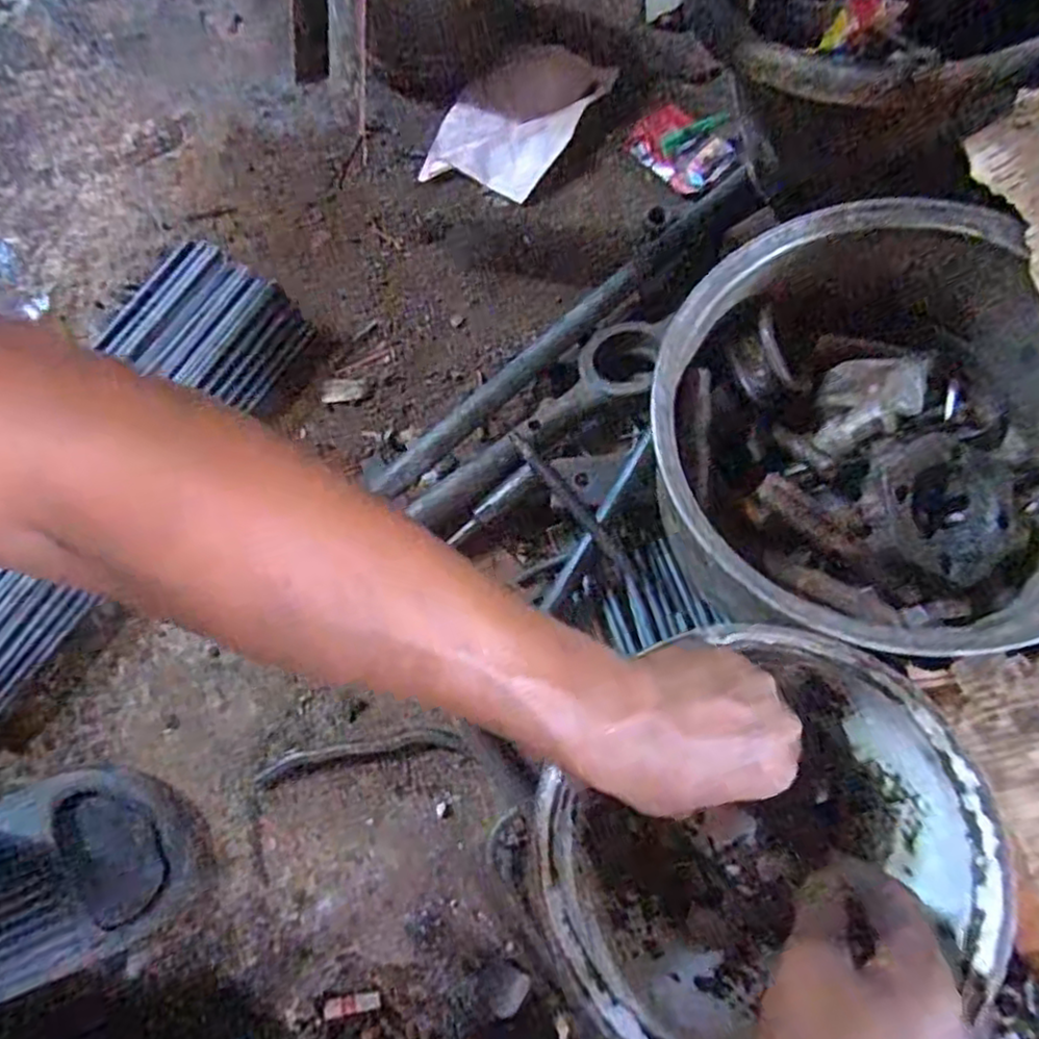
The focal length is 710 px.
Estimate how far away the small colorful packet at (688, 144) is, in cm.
58.9
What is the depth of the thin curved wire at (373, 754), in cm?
45.9
